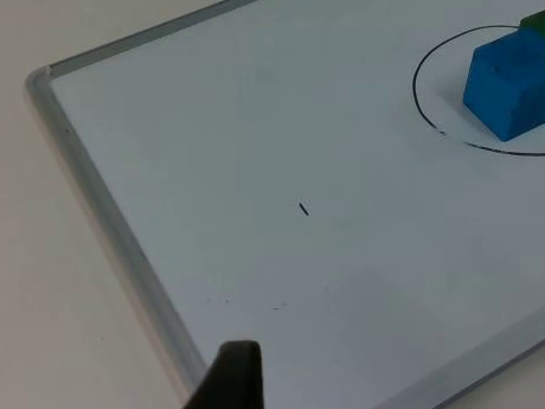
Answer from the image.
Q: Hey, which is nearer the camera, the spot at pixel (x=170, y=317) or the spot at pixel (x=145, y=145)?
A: the spot at pixel (x=170, y=317)
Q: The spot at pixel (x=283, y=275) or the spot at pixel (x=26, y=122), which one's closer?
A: the spot at pixel (x=283, y=275)
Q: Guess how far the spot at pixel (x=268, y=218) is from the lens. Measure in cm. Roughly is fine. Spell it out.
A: forty-eight centimetres
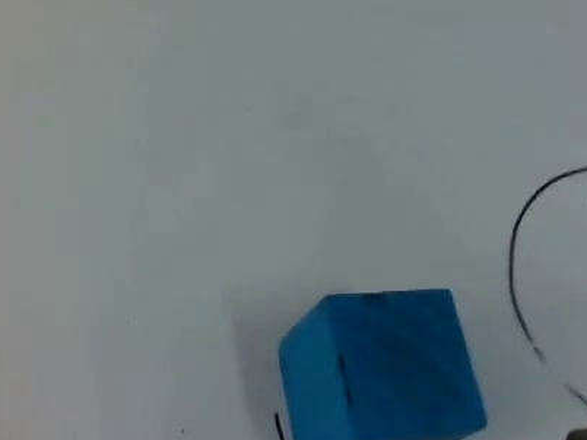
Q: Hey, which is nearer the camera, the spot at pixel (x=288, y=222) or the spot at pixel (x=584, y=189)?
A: the spot at pixel (x=288, y=222)
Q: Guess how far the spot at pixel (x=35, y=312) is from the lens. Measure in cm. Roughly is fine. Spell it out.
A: thirty-two centimetres
